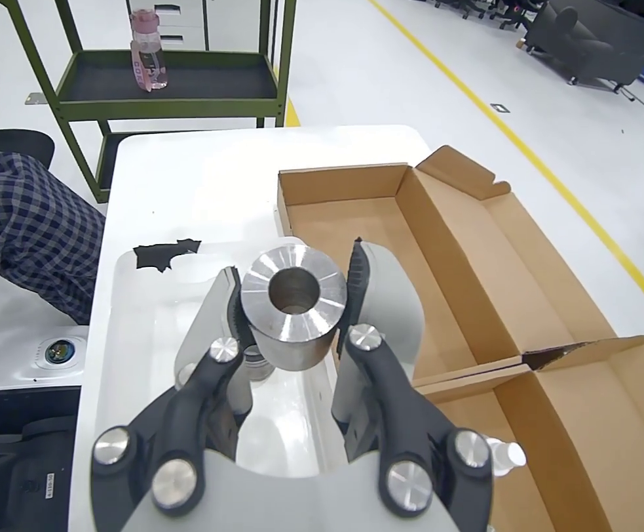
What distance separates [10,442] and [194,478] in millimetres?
841

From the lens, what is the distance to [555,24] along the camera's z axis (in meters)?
2.550

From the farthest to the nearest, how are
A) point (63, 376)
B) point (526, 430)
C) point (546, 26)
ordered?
point (546, 26) > point (63, 376) > point (526, 430)

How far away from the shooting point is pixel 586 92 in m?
2.562

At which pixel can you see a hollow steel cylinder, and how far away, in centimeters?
(290, 329), 10.4 centimeters

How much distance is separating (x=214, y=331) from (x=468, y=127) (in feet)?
7.252

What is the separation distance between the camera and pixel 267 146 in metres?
0.580

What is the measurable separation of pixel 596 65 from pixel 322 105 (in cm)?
242.8

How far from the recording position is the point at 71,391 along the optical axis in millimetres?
523

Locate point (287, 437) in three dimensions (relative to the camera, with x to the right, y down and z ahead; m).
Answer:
(-0.038, 0.178, 0.319)

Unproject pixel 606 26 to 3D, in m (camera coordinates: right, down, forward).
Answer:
(2.186, -1.828, 2.243)

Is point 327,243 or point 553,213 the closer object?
point 327,243

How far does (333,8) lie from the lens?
9.440 ft

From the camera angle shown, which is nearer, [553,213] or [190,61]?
[190,61]

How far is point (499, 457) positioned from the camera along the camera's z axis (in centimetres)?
21.5

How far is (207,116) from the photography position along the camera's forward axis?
36.52 inches

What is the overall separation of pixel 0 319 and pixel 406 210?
1220 mm

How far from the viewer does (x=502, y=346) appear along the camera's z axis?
0.354 metres
